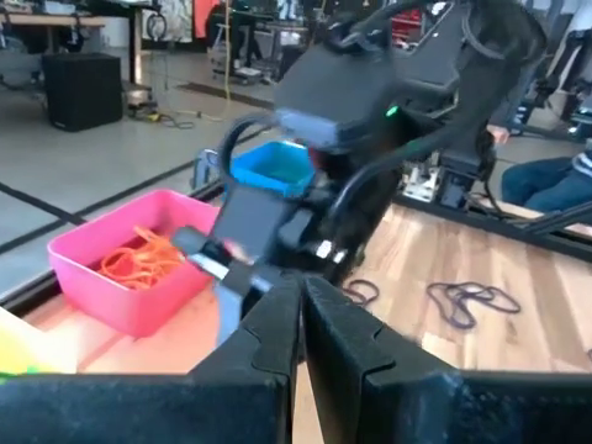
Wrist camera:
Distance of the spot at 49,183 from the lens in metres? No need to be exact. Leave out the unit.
2.4

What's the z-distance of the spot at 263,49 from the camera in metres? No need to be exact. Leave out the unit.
5.7

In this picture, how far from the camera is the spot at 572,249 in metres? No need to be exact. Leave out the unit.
0.7

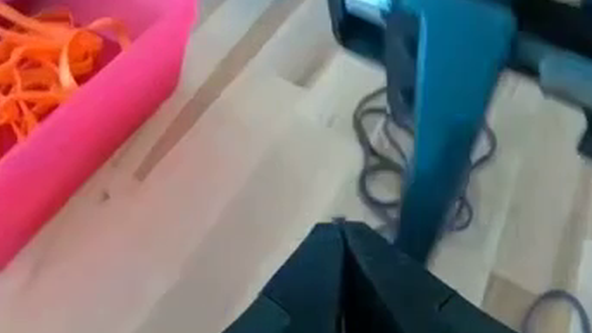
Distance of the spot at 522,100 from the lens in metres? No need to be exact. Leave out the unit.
0.4

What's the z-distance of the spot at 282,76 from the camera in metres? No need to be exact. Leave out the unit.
0.4

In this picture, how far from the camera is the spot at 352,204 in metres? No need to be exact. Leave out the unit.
0.3

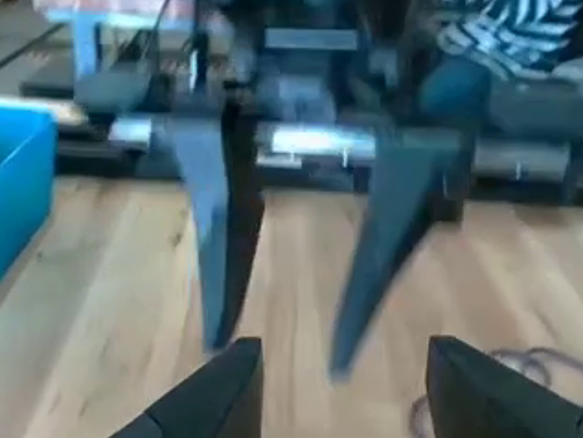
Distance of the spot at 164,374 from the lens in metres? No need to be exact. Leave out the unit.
0.3

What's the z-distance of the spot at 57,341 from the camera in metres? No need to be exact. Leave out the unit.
0.3

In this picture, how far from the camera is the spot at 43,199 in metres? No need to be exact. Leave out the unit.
0.4

